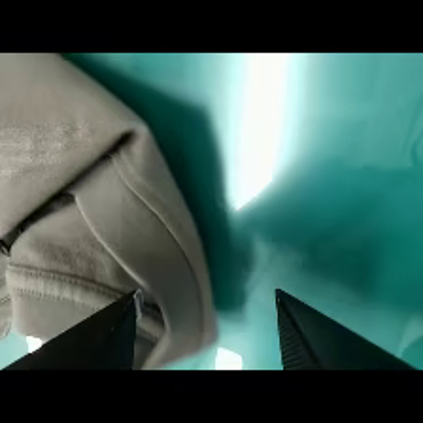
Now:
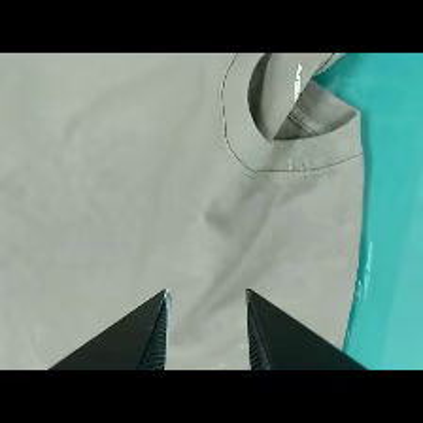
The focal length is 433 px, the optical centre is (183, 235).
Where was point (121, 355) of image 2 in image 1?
on the gripper
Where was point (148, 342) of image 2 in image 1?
on the gripper
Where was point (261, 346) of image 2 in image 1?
on the gripper
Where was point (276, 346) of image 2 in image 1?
on the gripper
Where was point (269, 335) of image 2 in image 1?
on the gripper
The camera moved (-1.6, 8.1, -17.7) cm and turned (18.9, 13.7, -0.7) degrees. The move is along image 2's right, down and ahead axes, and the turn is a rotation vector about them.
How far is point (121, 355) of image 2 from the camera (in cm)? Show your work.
In image 1: it moves with the camera, so can't triangulate
Depth ≈ 11.2 cm
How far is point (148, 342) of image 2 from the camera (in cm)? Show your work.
In image 1: it moves with the camera, so can't triangulate
Depth ≈ 12.6 cm
